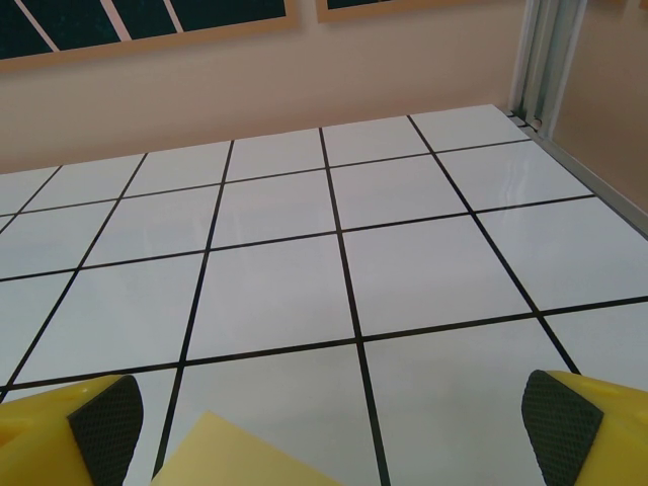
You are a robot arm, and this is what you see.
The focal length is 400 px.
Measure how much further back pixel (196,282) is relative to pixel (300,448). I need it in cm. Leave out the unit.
9.4
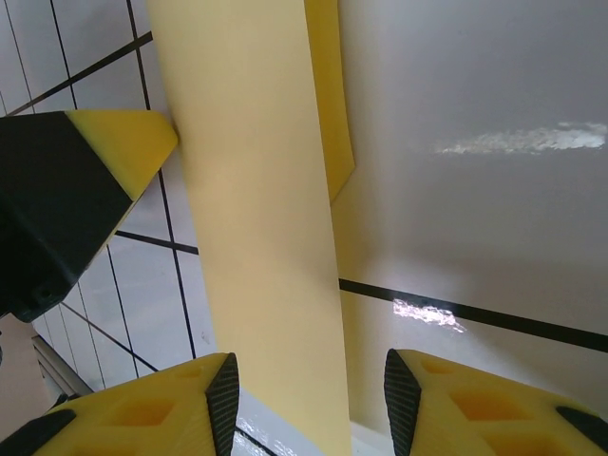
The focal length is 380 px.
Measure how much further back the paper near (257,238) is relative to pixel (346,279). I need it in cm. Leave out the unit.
2.3
